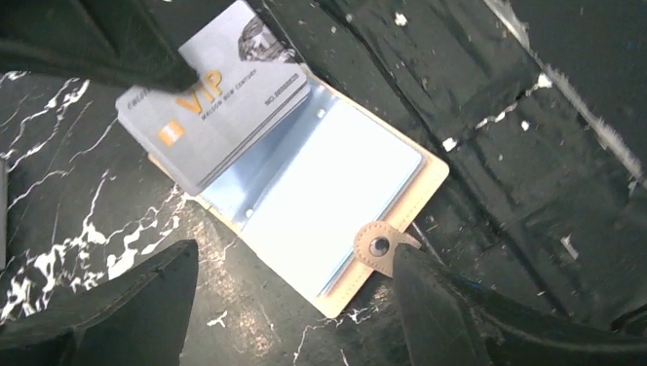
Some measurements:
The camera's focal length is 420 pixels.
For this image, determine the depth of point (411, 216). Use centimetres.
22.0 cm
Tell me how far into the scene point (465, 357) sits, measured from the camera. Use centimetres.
8.6 cm
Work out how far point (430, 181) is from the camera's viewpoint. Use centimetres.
21.8 cm
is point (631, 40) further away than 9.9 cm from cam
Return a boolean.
True
